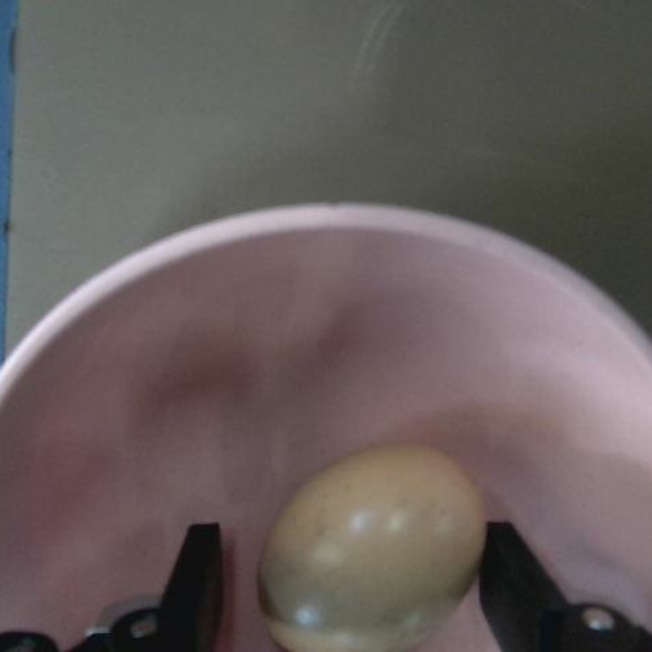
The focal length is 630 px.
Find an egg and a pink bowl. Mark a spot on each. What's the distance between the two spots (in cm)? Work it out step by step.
Egg: pixel (372, 550), depth: about 12.8 cm
Pink bowl: pixel (264, 345), depth: about 14.3 cm
Offset in the image plane: about 4.7 cm
Depth offset = 14.3 - 12.8 = 1.5 cm
Distance = sqrt(offset in the image plane^2 + depth offset^2) = sqrt(4.7^2 + 1.5^2) = 4.9 cm
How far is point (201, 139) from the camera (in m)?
0.140
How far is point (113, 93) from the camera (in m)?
0.137
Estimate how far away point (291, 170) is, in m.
0.142
